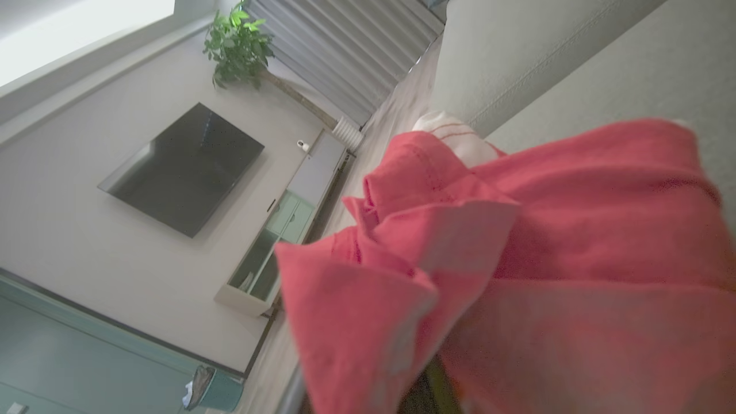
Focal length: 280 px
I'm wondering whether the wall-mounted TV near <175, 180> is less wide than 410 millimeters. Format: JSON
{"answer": false}
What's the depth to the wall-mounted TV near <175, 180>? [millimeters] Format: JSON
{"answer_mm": 2263}
